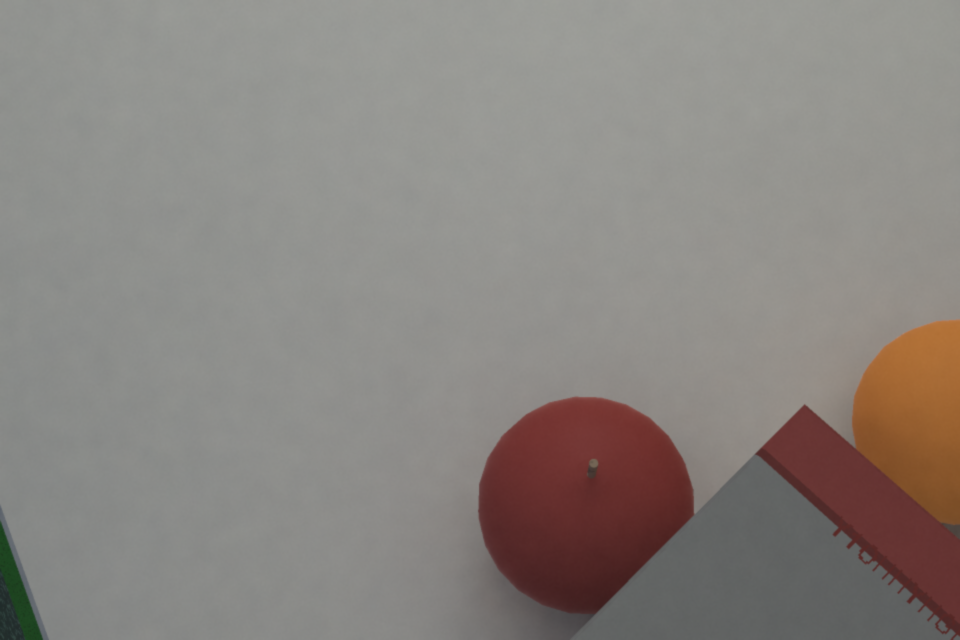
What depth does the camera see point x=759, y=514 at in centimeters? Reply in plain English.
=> Estimated at 22.9 centimeters.
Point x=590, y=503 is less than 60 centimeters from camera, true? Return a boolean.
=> true
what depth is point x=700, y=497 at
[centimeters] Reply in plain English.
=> Estimated at 45.4 centimeters.
